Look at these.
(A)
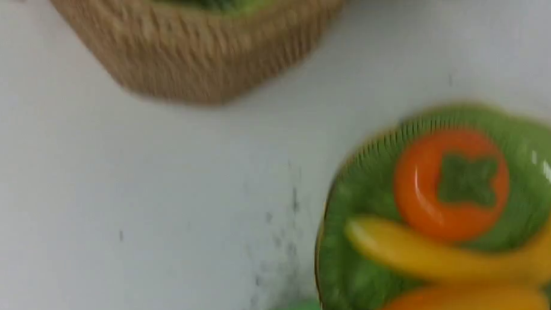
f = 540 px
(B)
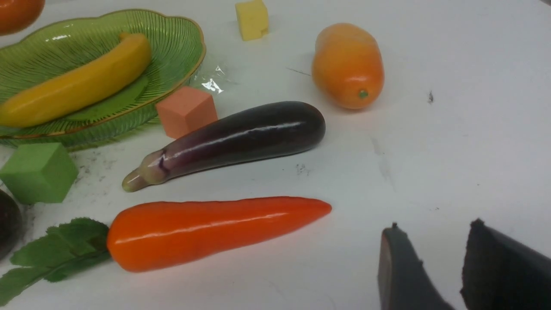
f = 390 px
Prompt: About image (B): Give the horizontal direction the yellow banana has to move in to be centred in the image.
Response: Right

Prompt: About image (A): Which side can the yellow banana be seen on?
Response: Right

